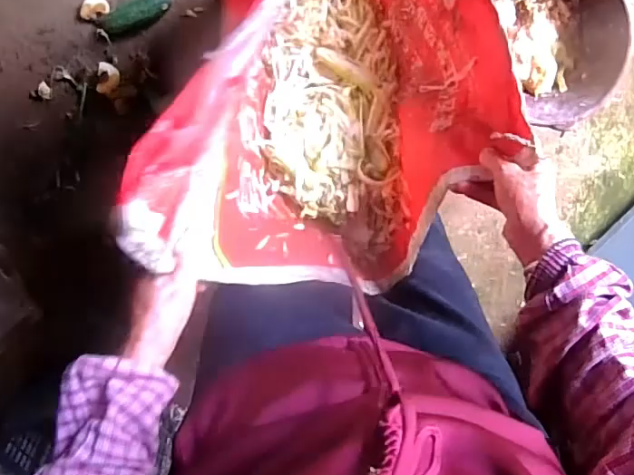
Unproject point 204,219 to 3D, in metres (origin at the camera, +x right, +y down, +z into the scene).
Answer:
(-0.110, -0.019, 0.545)

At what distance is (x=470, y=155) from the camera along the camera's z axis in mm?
535

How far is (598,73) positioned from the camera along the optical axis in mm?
879

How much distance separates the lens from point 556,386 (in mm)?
399

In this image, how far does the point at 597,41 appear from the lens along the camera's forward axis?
0.888 metres

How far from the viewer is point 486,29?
547mm

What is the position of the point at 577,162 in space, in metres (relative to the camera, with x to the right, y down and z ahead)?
(0.566, -0.172, 1.126)

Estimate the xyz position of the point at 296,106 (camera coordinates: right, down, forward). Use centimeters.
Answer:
(-2.8, -17.6, 73.6)

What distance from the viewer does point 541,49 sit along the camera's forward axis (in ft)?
3.083

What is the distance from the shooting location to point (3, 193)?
1133 millimetres

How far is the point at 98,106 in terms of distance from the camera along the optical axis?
1065mm

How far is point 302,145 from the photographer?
707 millimetres
